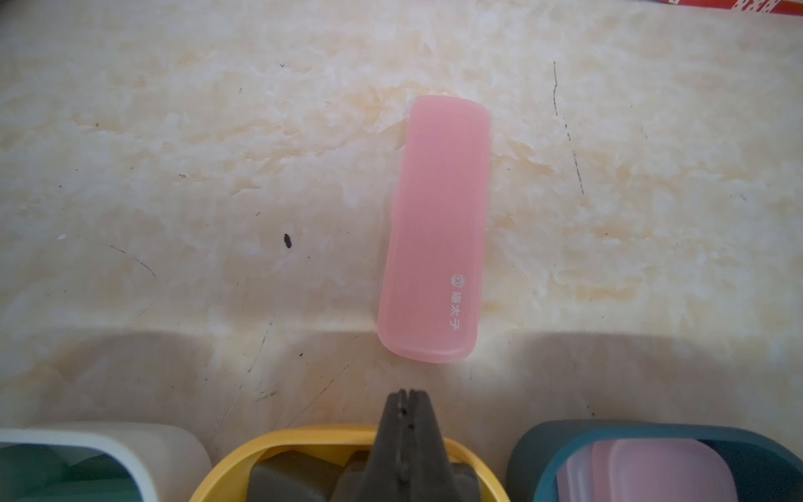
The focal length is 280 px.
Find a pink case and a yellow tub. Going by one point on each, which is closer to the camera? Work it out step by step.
Pink case: at (430, 302), depth ≈ 20.8 cm
Yellow tub: at (230, 473), depth ≈ 13.7 cm
Compare the depths: 13.7 < 20.8
Closer: yellow tub
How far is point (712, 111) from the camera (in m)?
0.288
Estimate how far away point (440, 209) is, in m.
0.231
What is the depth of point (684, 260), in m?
0.242
